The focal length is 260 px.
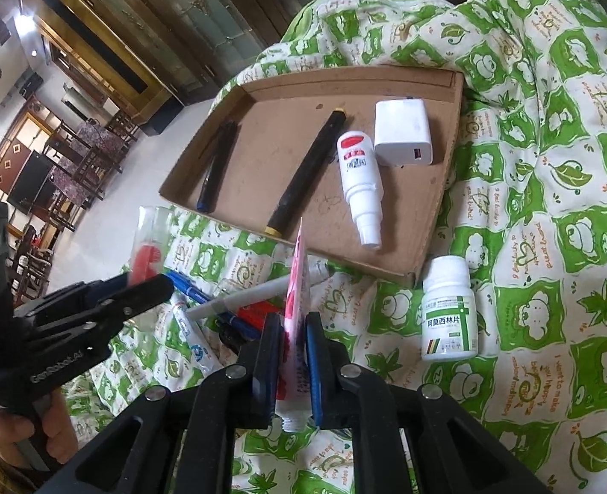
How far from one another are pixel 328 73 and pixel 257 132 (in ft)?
0.380

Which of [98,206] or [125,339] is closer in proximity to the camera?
[125,339]

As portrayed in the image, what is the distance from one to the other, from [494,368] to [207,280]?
0.798 feet

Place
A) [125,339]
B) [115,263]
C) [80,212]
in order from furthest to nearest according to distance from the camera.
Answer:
[80,212] → [115,263] → [125,339]

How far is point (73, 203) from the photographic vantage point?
8.305ft

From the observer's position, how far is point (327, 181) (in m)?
0.226

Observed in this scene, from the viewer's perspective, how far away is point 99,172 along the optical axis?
7.559 feet

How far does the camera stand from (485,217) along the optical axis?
0.497 ft

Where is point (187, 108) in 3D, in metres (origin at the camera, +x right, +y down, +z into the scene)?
(-1.138, -1.388, 2.180)

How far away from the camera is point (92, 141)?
84.23 inches

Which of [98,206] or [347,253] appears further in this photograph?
[98,206]

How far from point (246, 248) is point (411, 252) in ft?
0.468

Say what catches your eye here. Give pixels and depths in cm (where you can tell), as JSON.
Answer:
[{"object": "boxy white charger", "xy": [401, 134], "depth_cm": 18.0}, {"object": "rumpled quilt", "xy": [550, 177]}, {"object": "long black pen", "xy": [302, 173], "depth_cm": 22.5}, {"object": "white pill bottle", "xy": [450, 310], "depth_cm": 11.9}, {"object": "white plastic spray bottle", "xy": [358, 177], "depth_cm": 17.9}, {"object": "shorter dark pen", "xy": [217, 173], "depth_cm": 29.6}]

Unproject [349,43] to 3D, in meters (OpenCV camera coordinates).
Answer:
(0.055, -0.231, 0.230)

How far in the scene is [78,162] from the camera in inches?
77.10

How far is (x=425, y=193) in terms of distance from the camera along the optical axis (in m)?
0.183

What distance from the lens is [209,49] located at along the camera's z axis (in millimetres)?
1362

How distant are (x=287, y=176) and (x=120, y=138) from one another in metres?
3.452
